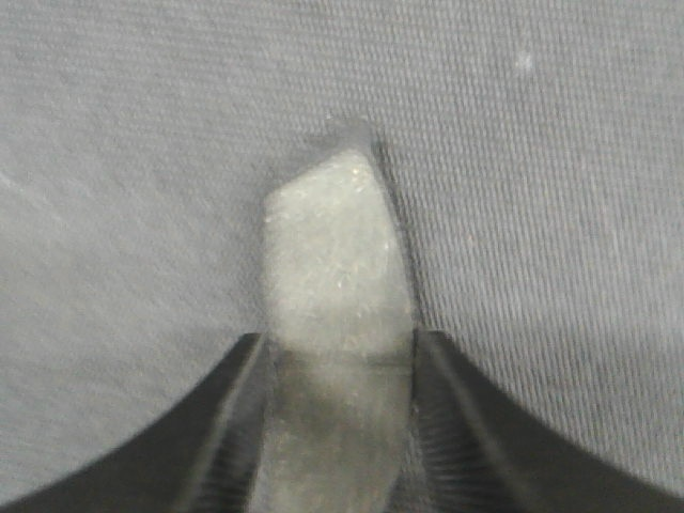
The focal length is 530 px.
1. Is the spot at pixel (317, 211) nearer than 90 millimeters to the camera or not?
No.
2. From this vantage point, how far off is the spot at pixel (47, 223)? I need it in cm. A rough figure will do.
About 16 centimeters.
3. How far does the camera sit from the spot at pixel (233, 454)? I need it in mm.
About 88 millimeters.
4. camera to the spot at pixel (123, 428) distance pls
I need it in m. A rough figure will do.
About 0.16 meters.
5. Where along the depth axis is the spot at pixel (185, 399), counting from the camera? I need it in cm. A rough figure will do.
About 9 centimeters.
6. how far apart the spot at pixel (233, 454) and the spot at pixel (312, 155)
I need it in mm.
About 85 millimeters.
